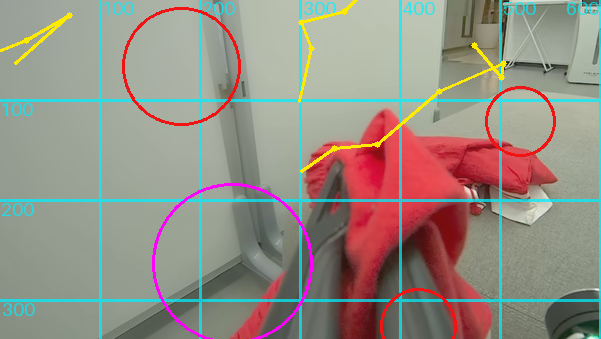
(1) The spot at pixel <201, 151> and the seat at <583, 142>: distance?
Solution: 80.6 cm
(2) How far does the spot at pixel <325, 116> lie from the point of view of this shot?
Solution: 96.6 cm
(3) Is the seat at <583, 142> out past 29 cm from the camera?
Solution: yes
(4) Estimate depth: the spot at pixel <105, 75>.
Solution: 59.8 cm
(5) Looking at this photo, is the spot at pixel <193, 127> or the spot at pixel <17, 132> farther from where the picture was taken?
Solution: the spot at pixel <193, 127>
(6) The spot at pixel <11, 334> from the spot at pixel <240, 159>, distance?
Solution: 49.1 cm
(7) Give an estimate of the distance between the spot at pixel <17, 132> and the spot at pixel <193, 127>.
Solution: 27.3 cm
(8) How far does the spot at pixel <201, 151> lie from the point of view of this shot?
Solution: 74.9 cm
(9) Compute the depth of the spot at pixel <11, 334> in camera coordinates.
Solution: 60.3 cm
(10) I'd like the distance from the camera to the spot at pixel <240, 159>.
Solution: 82.0 cm
